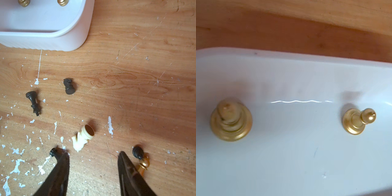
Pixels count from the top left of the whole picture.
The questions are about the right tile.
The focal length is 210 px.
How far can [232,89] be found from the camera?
0.540 feet

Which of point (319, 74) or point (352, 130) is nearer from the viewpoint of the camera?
point (319, 74)

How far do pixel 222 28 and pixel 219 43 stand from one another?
0.014 m

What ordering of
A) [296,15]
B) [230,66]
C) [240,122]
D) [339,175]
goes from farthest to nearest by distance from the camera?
[296,15]
[339,175]
[240,122]
[230,66]

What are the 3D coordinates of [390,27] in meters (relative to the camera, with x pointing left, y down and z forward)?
(-0.124, -0.085, 0.251)

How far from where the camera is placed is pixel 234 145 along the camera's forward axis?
0.580 feet

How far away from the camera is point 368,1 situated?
0.251 metres

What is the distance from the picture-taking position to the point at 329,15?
23.1 centimetres

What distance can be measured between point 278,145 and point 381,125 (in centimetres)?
11.3

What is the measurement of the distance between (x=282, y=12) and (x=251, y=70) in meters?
0.097

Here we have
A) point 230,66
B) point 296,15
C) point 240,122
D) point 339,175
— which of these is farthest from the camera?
point 296,15

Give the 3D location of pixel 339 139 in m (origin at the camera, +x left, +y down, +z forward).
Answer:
(-0.045, 0.039, 0.197)

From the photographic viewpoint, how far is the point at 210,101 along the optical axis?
0.566 ft

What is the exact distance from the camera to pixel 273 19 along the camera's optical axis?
0.704 feet

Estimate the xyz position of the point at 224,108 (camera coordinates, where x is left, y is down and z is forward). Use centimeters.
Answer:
(3.8, 0.6, 13.0)

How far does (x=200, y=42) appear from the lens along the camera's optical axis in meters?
0.194

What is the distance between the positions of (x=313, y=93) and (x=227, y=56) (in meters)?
0.083

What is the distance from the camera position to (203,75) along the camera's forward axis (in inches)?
5.51

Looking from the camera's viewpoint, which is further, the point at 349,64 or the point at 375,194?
the point at 375,194

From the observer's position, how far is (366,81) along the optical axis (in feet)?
0.563

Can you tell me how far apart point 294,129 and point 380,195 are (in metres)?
0.109

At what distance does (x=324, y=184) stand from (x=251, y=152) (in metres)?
0.070
